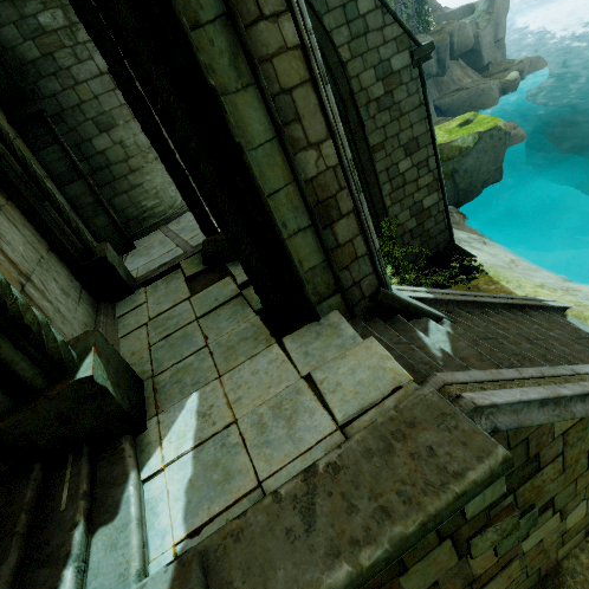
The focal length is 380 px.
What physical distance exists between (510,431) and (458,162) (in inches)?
522

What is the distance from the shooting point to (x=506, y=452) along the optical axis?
2573 mm

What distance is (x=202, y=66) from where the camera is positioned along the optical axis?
10.5 ft

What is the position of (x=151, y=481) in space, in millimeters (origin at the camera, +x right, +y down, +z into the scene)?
(-1361, 1793, 3651)

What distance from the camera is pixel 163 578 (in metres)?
2.60

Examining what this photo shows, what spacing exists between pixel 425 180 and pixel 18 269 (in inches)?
336

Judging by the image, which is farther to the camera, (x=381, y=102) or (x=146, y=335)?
(x=381, y=102)

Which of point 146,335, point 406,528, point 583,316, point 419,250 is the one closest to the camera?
point 406,528

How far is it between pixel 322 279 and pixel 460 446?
92.7 inches

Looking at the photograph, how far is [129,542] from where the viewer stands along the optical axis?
3060 millimetres

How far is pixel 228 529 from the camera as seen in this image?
2912mm

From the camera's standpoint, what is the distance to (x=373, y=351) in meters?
3.82

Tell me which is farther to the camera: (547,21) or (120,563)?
(547,21)

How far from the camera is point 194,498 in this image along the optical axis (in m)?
3.30

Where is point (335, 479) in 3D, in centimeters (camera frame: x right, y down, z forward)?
(31, 142, 289)

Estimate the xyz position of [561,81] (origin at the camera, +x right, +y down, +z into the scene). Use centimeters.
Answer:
(3355, -2685, 4685)

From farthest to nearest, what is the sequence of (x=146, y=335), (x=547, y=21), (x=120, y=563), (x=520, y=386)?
1. (x=547, y=21)
2. (x=146, y=335)
3. (x=520, y=386)
4. (x=120, y=563)

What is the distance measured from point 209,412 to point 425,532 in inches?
93.9

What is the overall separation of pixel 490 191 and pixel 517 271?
9066 mm

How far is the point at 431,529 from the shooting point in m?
2.50

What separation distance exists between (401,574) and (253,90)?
4632mm

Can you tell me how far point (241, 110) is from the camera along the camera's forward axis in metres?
3.47

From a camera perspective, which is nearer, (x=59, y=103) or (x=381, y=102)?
(x=381, y=102)
